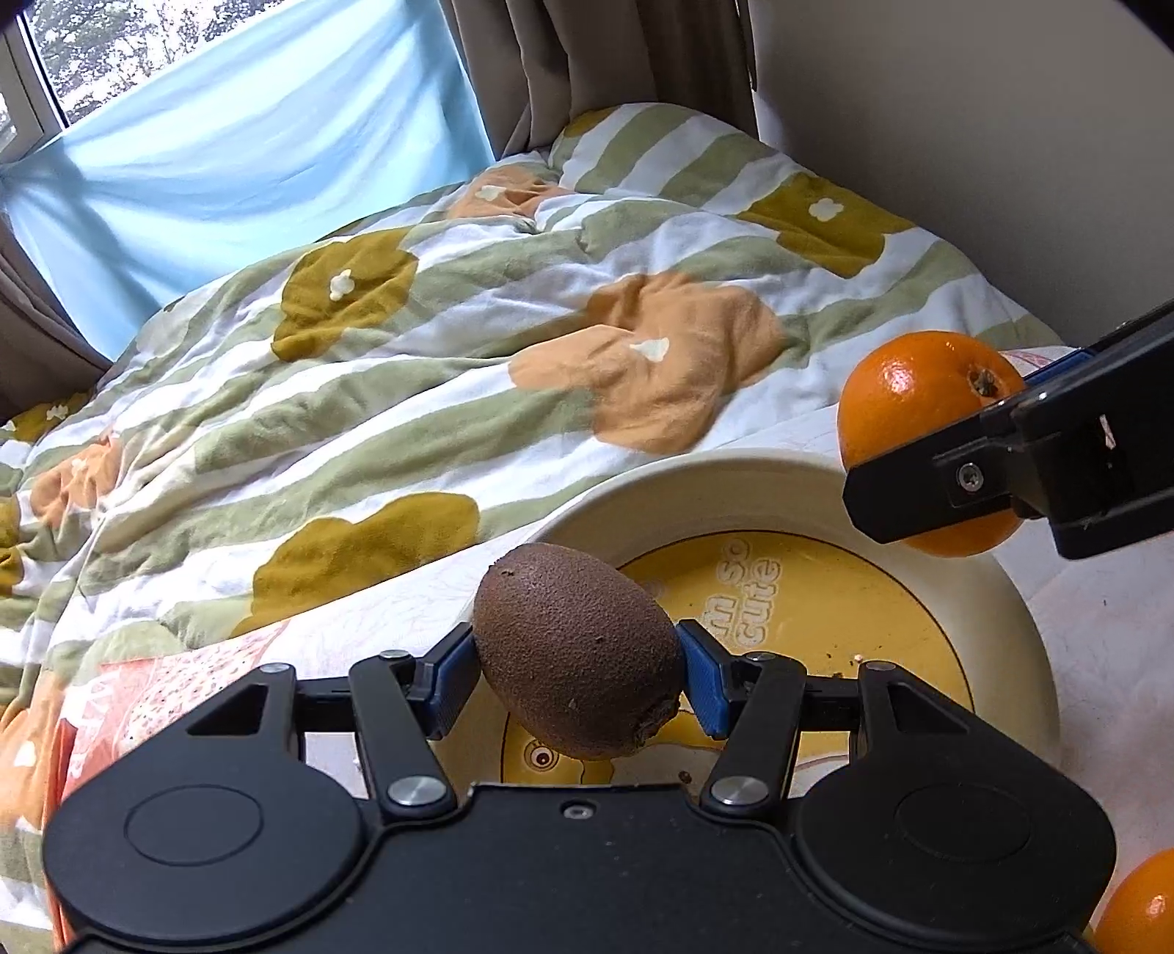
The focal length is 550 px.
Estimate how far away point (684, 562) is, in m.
0.199
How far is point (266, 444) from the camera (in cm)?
58.4
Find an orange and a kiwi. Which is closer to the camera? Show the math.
Orange: pixel (919, 382), depth ≈ 10.1 cm
Kiwi: pixel (580, 654), depth ≈ 12.2 cm
Comparison: 10.1 < 12.2
Closer to the camera: orange
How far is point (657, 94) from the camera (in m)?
0.927
